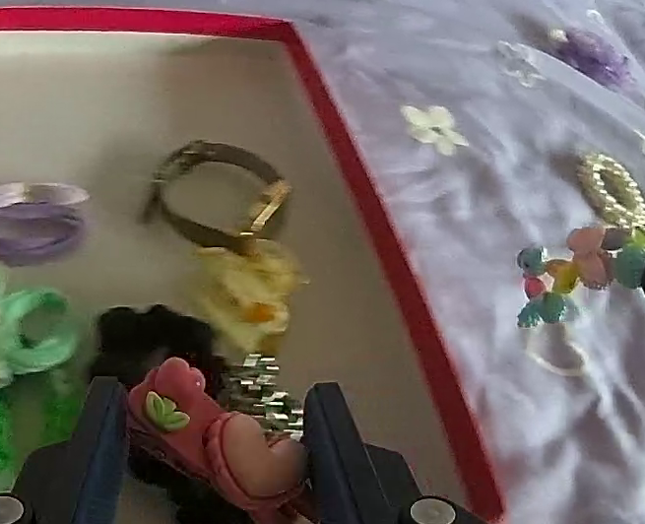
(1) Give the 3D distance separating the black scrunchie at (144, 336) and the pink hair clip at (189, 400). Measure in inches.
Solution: It's about 3.5 in.
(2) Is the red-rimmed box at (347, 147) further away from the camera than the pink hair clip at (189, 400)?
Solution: Yep
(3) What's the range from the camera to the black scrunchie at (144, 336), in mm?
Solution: Around 193 mm.
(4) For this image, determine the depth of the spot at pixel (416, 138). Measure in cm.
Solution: That's 34.9 cm.
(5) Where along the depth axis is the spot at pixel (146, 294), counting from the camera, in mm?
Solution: Maybe 224 mm.
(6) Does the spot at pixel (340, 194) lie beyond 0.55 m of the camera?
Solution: Nope
